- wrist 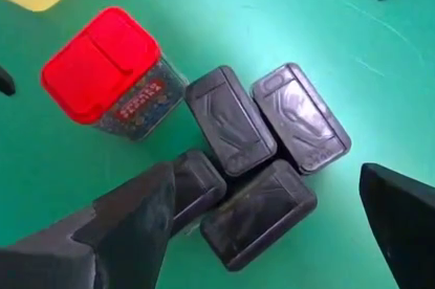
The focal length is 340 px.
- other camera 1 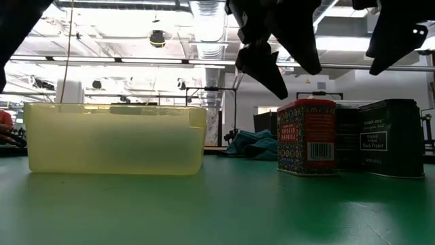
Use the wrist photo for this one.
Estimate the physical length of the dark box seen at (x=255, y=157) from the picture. 5.7 centimetres
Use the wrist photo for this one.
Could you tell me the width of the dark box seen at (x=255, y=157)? 3.2 centimetres
